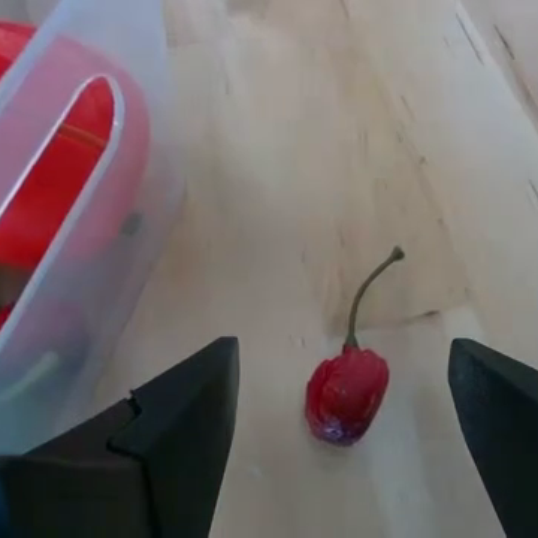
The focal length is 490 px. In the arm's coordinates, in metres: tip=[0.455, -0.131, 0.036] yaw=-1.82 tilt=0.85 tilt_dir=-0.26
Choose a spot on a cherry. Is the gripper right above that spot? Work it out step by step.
Cherry: at (345, 392)
Going straight down, the gripper lands at: (343, 367)
Gap right in the image ≈ 0.001 m
Gap up in the image ≈ -0.006 m
Image right, in the arm's axes = (cos(yaw), sin(yaw)) = (cos(-1.82), sin(-1.82)) = (-0.247, -0.969)
Image up, in the arm's axes = (-sin(yaw), cos(yaw)) = (0.969, -0.247)
Move = gap right * image right + gap up * image up = 0.001 * (-0.247, -0.969) + (-0.006) * (0.969, -0.247) = (-0.006, 0.001) m
Target = tip + move = (0.455, -0.131) + (-0.006, 0.001) = (0.449, -0.130) m
Distance to move = sqrt((-0.006)^2 + 0.001^2) = 0.006 m
Lined up (within 0.02 m)? 0.006 < 0.02, so yes
